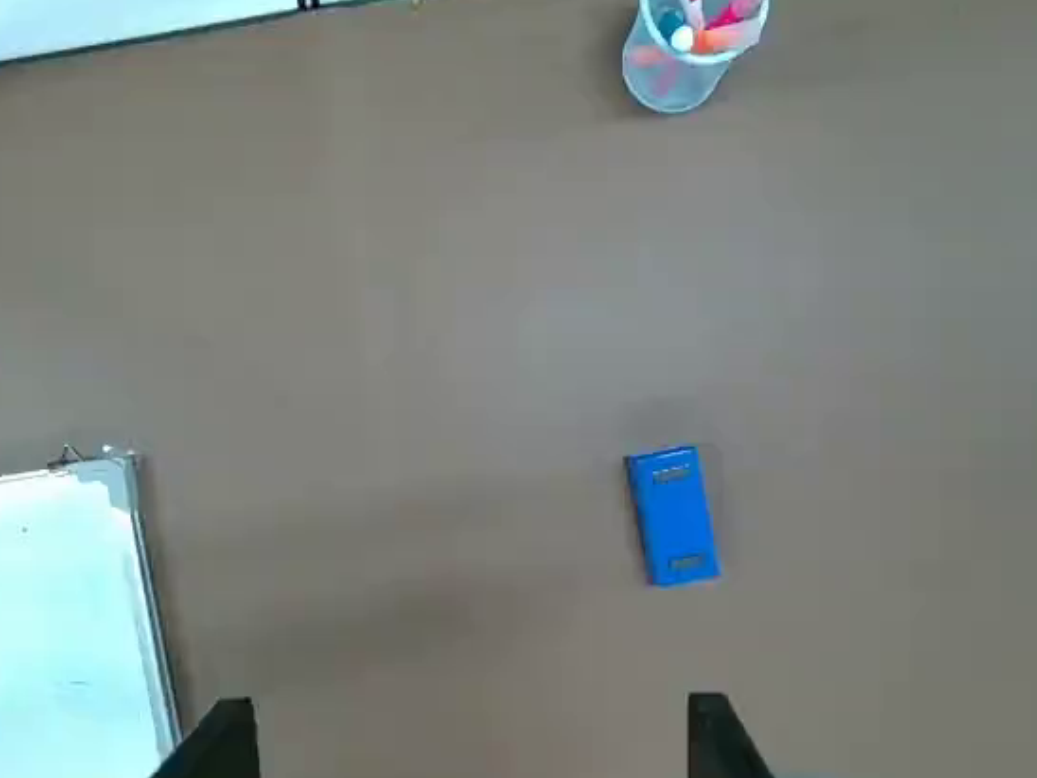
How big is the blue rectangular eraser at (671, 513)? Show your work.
Real span ≈ 10.9 cm
Endpoints: (660, 450), (685, 582)
Apparent span = √((685 − 660)² + (582 − 450)²) = 134 px
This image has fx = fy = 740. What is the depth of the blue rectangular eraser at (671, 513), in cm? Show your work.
Depth = focal length × real span ÷ apparent span = 740 × 10.9 ÷ 134 = 60.2 cm
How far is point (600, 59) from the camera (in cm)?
59.6
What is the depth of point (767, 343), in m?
0.61
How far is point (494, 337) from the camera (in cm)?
60.9
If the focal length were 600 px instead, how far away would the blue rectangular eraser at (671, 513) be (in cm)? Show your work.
Depth = focal length × real span ÷ apparent span = 600 × 10.9 ÷ 134 = 48.8 cm
